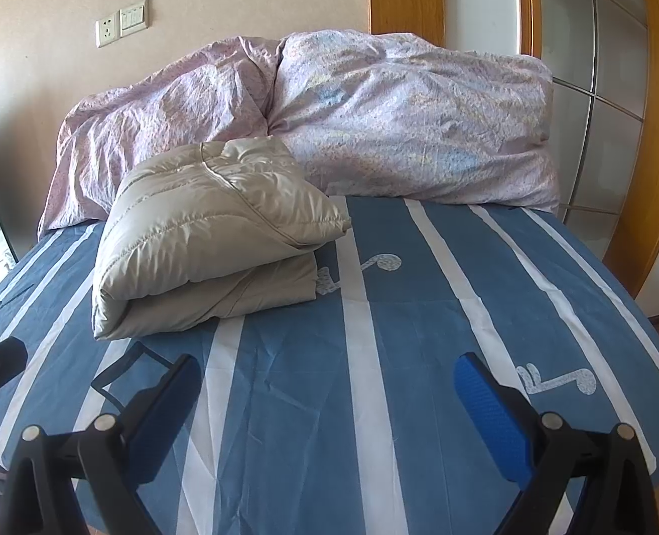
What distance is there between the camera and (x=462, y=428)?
205 millimetres

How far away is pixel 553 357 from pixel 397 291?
0.194 meters

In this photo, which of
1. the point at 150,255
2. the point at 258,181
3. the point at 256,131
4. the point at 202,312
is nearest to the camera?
the point at 150,255

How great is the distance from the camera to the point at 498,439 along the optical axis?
7.2 centimetres

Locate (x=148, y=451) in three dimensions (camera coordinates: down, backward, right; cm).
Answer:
(5.2, -6.4, -5.1)

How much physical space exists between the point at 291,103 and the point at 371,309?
40.6 centimetres

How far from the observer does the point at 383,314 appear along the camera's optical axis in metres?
0.314

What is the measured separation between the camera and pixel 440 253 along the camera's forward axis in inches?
15.86

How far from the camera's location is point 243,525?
14.8 centimetres

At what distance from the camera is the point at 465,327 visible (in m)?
0.294

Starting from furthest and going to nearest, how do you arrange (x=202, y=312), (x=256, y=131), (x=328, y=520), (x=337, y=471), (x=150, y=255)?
(x=256, y=131) → (x=202, y=312) → (x=150, y=255) → (x=337, y=471) → (x=328, y=520)

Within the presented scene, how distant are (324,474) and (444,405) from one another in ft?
0.369

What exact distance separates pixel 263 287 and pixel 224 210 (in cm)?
8.7

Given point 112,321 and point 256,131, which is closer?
point 112,321

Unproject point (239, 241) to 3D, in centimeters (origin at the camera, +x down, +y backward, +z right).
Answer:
(-2.4, -27.2, -8.2)

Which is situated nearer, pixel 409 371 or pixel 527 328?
pixel 409 371

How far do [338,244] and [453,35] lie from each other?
54.7 centimetres

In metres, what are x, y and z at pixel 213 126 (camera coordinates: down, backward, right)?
(-0.258, -0.490, -0.210)

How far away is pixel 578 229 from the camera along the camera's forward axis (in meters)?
1.064

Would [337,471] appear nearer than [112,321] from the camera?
Yes

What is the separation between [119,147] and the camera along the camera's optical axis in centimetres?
48.2

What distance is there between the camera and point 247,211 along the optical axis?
11.64 inches

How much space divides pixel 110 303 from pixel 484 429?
29.7 cm
